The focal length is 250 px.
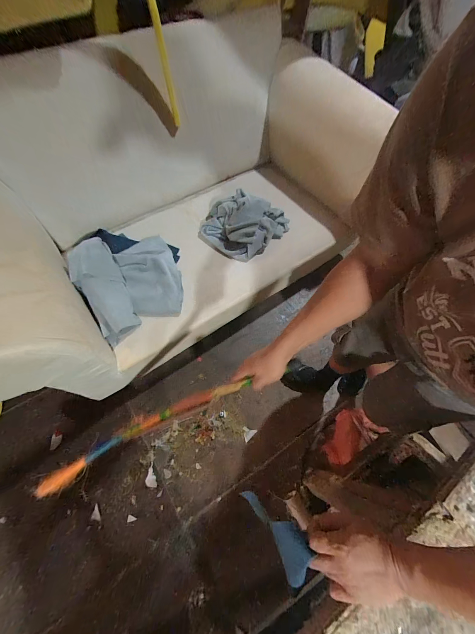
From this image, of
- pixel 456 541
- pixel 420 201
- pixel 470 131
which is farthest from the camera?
pixel 456 541

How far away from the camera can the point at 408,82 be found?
114.1cm

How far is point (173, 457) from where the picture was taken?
101.2 centimetres

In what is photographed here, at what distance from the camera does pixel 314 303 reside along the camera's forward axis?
0.43 m

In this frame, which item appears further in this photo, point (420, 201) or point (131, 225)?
point (131, 225)

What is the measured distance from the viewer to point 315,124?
1.31 metres

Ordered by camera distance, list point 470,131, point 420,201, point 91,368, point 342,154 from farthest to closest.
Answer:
point 342,154 > point 91,368 > point 420,201 > point 470,131

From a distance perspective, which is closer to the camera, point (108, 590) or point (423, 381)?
point (423, 381)

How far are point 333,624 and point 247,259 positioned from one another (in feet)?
3.32

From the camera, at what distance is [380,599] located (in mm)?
322

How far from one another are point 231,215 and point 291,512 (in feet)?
3.85

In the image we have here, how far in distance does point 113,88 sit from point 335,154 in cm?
112.8

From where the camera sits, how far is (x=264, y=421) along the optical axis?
110.9 cm

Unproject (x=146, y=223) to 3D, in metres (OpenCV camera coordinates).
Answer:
(-0.452, -0.460, 1.241)

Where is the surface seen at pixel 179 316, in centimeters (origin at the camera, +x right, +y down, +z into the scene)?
(-22.7, -0.2, 98.4)

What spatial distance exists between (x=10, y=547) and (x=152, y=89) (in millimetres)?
1896

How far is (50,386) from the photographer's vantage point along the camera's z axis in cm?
71.6

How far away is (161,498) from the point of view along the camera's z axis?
0.95 m

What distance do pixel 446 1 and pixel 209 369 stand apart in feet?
5.80

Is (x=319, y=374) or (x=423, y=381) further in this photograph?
(x=319, y=374)

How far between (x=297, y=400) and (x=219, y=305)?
569 millimetres

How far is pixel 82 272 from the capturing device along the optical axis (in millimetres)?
902

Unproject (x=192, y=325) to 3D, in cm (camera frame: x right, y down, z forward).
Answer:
(-17.5, 3.3, 98.3)
